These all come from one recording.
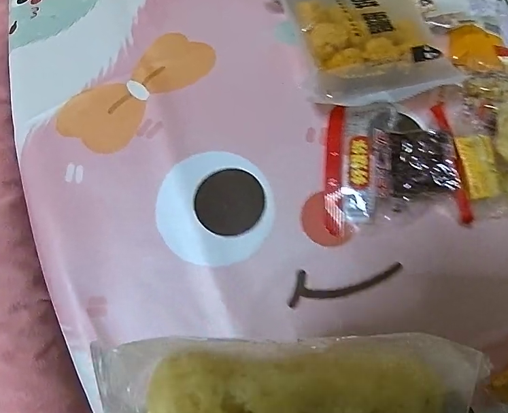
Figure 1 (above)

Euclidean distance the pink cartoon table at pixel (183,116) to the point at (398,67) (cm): 13
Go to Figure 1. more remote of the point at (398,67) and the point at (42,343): point at (42,343)
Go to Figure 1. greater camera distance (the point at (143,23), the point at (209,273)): point at (143,23)
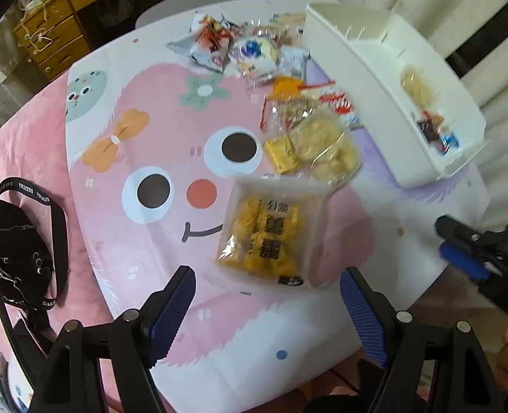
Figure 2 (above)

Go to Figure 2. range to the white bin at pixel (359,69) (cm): 23
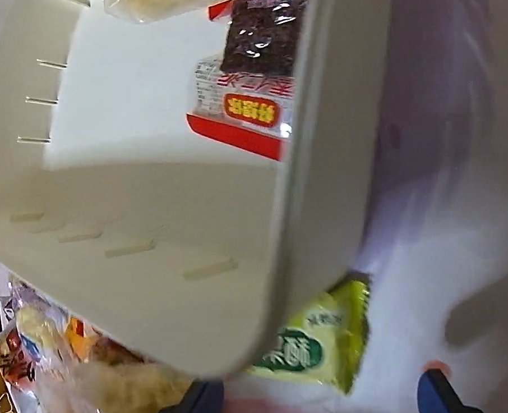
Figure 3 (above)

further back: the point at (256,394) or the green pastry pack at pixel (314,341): point at (256,394)
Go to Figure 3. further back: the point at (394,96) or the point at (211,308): point at (394,96)
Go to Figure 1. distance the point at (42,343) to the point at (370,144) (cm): 34
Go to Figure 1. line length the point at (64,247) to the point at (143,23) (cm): 17
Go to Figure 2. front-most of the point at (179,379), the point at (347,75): point at (179,379)
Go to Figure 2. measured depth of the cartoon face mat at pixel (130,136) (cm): 26
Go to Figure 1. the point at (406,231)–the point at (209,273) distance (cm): 12
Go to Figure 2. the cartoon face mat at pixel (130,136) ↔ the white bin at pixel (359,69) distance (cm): 31
